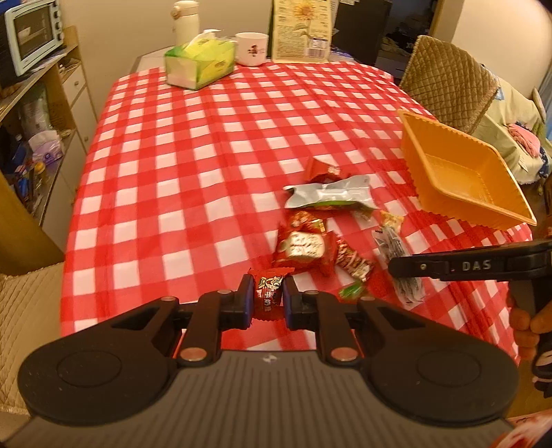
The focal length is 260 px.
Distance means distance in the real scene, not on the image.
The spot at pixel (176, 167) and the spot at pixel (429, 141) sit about 442 millimeters from each other.
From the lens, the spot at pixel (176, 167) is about 329 millimeters away.
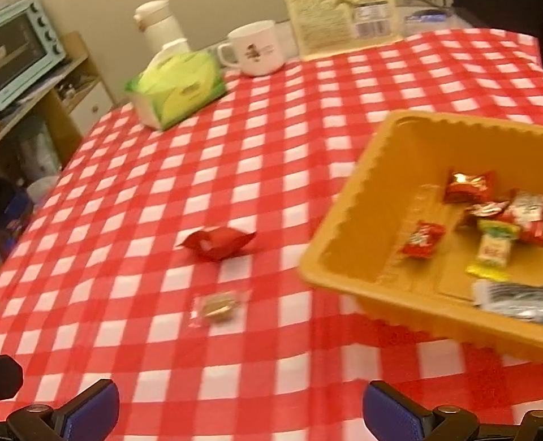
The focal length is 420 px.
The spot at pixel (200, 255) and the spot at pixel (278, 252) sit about 78 millimeters from each other.
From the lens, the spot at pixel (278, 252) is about 365 millimeters away.
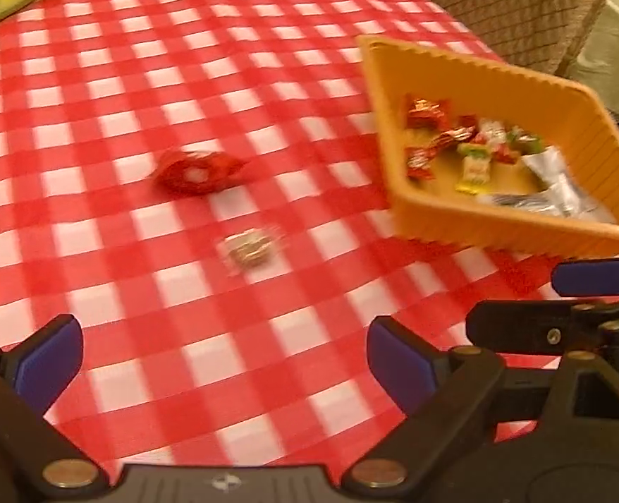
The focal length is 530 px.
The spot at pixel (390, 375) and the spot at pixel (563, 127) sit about 485 millimeters from each other.
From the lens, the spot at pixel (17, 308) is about 281 millimeters away.
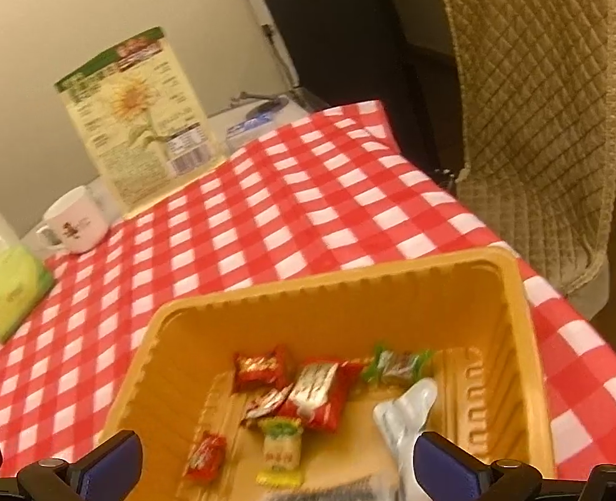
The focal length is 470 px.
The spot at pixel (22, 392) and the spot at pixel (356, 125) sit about 582 millimeters from each other.
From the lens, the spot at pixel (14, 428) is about 419 millimeters away.
